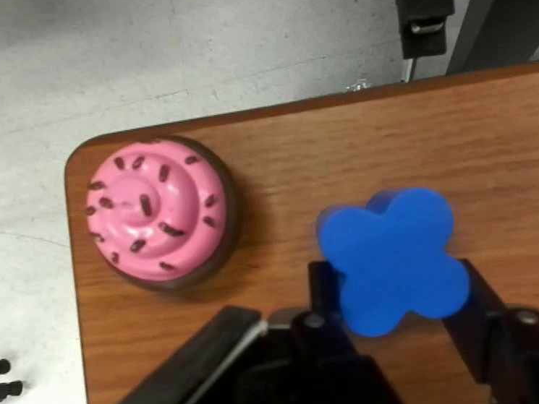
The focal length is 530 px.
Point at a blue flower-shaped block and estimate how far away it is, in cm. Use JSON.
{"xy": [383, 240], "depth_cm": 15.9}
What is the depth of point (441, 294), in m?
0.158
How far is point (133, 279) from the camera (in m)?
0.180
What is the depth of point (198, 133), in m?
0.206
